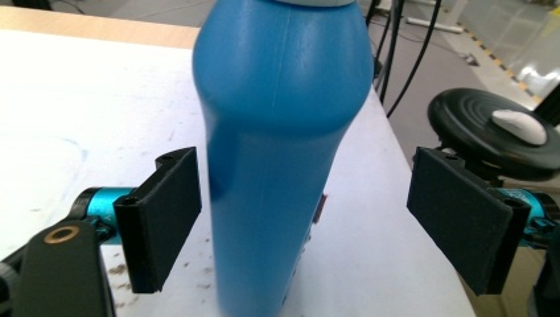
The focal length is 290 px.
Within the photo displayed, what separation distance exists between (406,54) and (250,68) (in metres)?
2.011

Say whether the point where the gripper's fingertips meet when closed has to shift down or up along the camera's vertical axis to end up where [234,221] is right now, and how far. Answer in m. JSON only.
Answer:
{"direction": "down", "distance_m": 0.018}

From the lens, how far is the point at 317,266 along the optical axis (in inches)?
8.21

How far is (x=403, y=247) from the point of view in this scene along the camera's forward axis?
230mm

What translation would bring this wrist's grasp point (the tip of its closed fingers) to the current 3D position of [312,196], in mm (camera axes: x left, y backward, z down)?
(-1, 11, 11)

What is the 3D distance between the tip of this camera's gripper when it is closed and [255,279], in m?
0.050

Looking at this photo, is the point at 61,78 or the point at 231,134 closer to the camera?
the point at 231,134

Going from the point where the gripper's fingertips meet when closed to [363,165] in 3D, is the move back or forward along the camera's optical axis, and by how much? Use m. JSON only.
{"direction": "forward", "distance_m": 0.181}

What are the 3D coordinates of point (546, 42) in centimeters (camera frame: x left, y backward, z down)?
(-182.3, -195.7, -79.1)

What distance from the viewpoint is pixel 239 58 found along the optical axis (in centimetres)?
8.4

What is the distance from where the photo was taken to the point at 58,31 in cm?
40.1

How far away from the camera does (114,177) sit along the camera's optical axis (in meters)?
0.239

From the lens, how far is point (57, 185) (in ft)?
0.740

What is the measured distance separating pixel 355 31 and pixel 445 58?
2.290m

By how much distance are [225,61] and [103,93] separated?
0.297m

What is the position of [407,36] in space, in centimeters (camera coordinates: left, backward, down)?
(-91.9, -206.0, -88.2)

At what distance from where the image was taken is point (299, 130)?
0.083 metres

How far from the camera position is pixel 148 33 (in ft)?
1.426

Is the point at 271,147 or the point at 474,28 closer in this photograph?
the point at 271,147

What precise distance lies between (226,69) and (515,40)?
278.6 cm

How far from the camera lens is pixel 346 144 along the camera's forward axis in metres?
0.312

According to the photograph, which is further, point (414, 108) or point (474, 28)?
point (474, 28)

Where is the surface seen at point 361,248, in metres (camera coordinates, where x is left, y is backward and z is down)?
(-0.063, -0.224, 0.071)

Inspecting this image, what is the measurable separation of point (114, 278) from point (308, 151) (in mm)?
170

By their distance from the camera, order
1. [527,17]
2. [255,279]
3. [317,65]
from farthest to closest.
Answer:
[527,17] → [255,279] → [317,65]

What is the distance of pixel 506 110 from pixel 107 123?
0.764m

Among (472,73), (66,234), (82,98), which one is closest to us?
(66,234)
